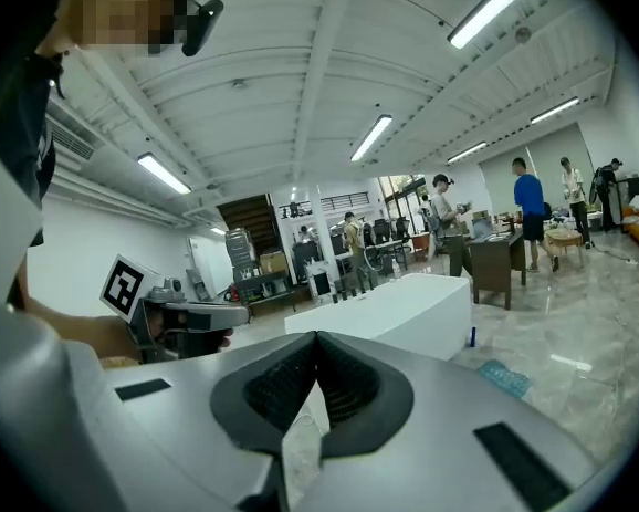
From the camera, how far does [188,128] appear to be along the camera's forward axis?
4.693ft

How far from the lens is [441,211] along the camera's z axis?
2025 mm

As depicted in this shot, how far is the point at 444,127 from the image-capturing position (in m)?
2.473

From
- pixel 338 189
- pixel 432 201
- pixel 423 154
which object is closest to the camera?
pixel 432 201

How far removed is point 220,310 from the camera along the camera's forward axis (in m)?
0.190

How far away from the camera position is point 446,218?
2007mm

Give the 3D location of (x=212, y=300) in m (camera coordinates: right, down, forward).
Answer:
(-3.245, 1.361, 4.524)

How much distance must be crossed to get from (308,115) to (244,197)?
2.513 metres

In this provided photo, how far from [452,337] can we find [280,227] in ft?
12.533

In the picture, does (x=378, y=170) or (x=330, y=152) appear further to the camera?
(x=378, y=170)

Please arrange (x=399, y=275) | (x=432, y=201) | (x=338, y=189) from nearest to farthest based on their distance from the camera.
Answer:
(x=399, y=275)
(x=432, y=201)
(x=338, y=189)

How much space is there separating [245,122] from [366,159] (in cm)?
297.5

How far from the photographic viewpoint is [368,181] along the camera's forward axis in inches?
219.15

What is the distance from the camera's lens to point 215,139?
1828 mm

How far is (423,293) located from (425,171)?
5.121 m

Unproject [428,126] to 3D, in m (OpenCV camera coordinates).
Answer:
(2.175, -2.570, 2.460)

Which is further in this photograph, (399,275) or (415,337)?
(399,275)

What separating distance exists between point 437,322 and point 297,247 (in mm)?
3342

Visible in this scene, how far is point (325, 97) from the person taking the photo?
1644 mm

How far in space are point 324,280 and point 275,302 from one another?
1.239 metres

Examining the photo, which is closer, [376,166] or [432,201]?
[432,201]

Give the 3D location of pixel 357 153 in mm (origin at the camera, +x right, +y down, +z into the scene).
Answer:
(691, -1860, 2696)

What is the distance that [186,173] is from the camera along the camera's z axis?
219.9 cm
